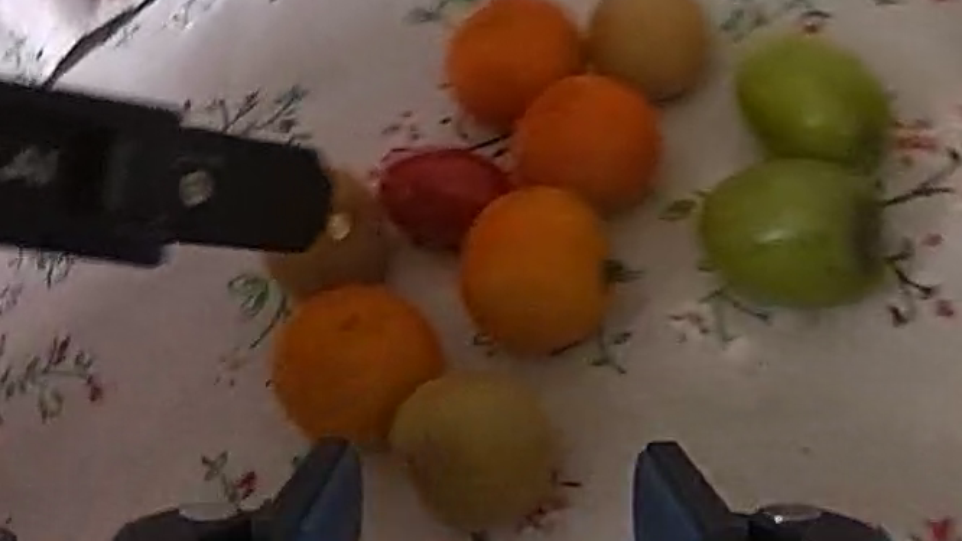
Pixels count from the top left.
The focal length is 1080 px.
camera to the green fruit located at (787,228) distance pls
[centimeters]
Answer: 18.4 centimeters.
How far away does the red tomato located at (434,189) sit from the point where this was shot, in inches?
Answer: 8.9 inches.
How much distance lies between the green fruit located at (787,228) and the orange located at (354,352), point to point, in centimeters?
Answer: 8.2 centimeters.
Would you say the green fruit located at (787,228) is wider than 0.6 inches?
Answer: Yes.
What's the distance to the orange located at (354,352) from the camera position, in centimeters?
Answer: 19.9 centimeters.
